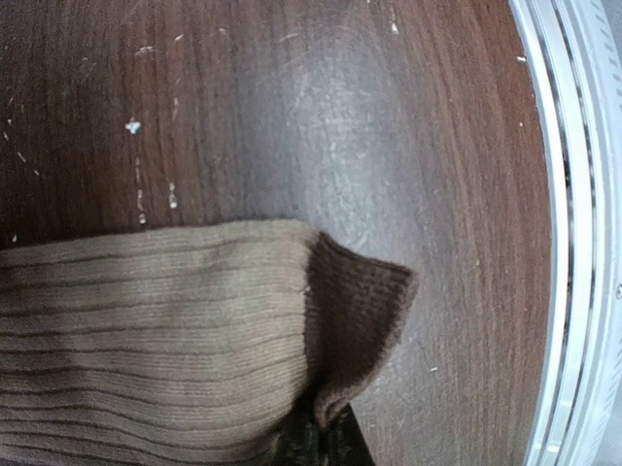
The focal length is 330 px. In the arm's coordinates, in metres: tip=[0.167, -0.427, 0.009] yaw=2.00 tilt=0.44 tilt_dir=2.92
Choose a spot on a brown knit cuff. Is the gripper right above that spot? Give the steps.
Brown knit cuff: pixel (360, 296)
Going straight down, the gripper lands at: (318, 405)
Gap right in the picture: about 0.006 m
Gap up in the picture: about 0.040 m
Picture right, in the arm's axes = (cos(yaw), sin(yaw)) = (cos(2.00), sin(2.00)) = (-0.416, 0.909)
Picture up, in the arm's axes = (-sin(yaw), cos(yaw)) = (-0.909, -0.416)
Move = gap right * picture right + gap up * picture up = 0.006 * (-0.416, 0.909) + 0.040 * (-0.909, -0.416) = (-0.039, -0.011) m
Goal = tip + move = (0.167, -0.427) + (-0.039, -0.011) = (0.128, -0.438) m
Length of the move = sqrt((-0.039)^2 + (-0.011)^2) = 0.041 m
Lined up (within 0.02 m)? 0.041 >= 0.02, so no
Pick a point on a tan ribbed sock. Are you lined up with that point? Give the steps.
Tan ribbed sock: pixel (165, 347)
Going straight down, the gripper lands at: (318, 405)
Gap right in the picture: about -0.043 m
Gap up in the picture: about 0.027 m
Picture right, in the arm's axes = (cos(yaw), sin(yaw)) = (cos(2.00), sin(2.00)) = (-0.416, 0.909)
Picture up, in the arm's axes = (-sin(yaw), cos(yaw)) = (-0.909, -0.416)
Move = gap right * picture right + gap up * picture up = -0.043 * (-0.416, 0.909) + 0.027 * (-0.909, -0.416) = (-0.007, -0.050) m
Goal = tip + move = (0.167, -0.427) + (-0.007, -0.050) = (0.160, -0.477) m
Length of the move = sqrt((-0.007)^2 + (-0.050)^2) = 0.050 m
Lined up (within 0.02 m)? 0.050 >= 0.02, so no
